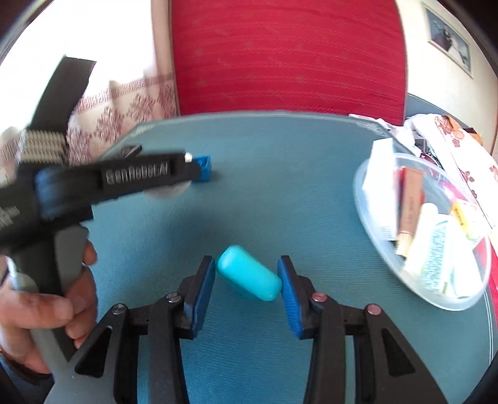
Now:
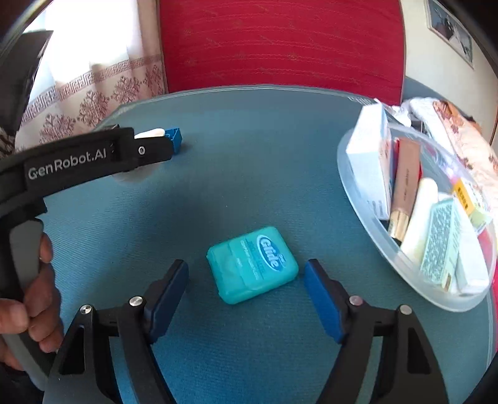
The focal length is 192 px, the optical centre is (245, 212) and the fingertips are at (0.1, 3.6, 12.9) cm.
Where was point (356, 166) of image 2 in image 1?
[371, 198]
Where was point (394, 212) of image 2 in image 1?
[400, 234]
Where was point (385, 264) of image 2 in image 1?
[394, 277]
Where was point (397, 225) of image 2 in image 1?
[402, 244]
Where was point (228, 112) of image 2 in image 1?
[249, 140]
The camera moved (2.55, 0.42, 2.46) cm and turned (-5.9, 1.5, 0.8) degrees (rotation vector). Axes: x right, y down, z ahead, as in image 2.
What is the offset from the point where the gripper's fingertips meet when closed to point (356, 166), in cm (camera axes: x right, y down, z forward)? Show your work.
In image 1: (371, 198)
Lens distortion: too large to triangulate
Depth by eye: about 11.2 cm
Right of the camera: about 7.6 cm
Down from the camera: about -3.1 cm
From the fingertips = (right, down, depth) - fingertips = (7.6, -3.1, 11.2) - (0.1, 3.6, 12.9) = (7.5, -6.7, -1.7) cm
Is that point where the fingertips would close? no
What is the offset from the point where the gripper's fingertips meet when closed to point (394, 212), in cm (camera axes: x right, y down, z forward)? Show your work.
In image 1: (400, 234)
Lens distortion: too large to triangulate
Depth by eye: about 11.7 cm
Right of the camera: about 11.7 cm
Down from the camera: about 0.0 cm
From the fingertips = (right, down, depth) - fingertips = (11.7, 0.0, 11.7) - (0.1, 3.6, 12.9) = (11.6, -3.6, -1.2) cm
Is that point where the fingertips would close? no
